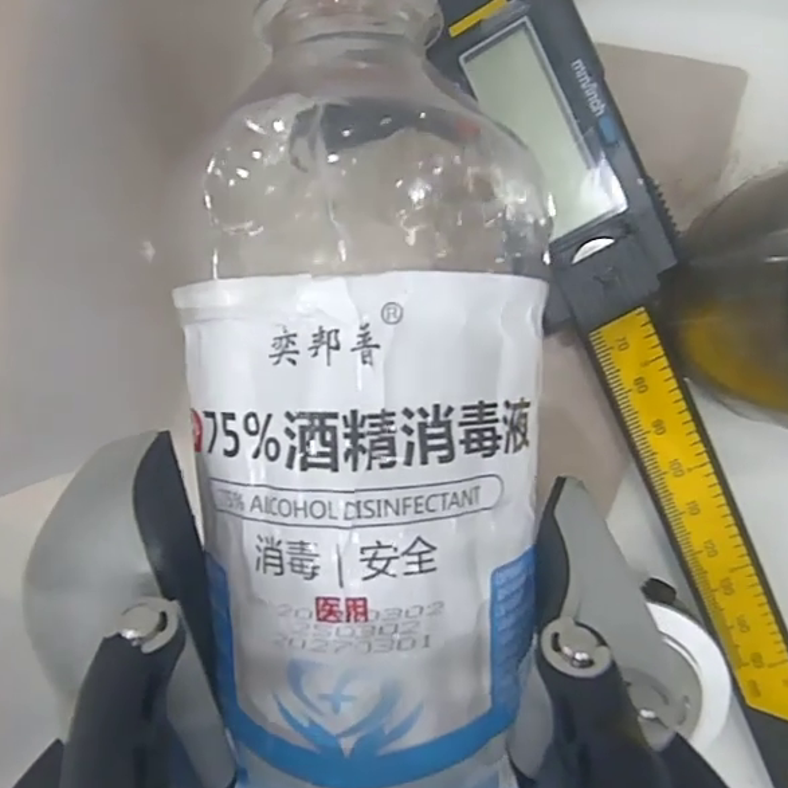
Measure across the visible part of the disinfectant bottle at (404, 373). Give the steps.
Real size ≈ 5.3 cm
Edge pixels: (185, 364), (539, 379)
Apparent size = √((539 - 185)² + (379 - 364)²) = 354 px
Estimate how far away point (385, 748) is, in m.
0.095
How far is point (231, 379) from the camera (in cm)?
8.9
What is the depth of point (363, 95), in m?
0.087
